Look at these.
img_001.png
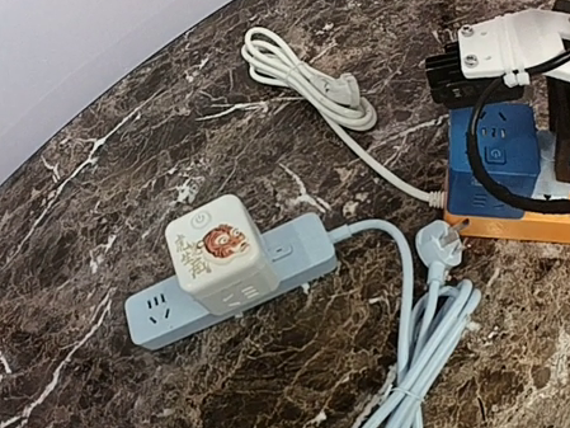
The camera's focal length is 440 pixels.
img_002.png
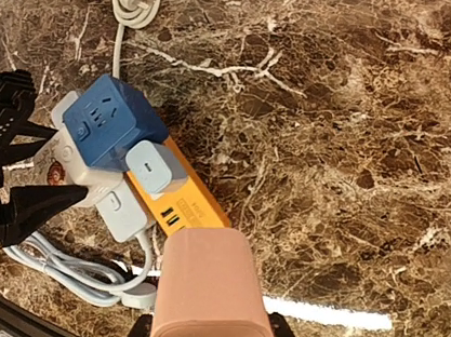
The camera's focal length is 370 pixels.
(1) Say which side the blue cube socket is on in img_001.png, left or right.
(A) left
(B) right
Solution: B
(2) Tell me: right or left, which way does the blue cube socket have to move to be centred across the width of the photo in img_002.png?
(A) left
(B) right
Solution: B
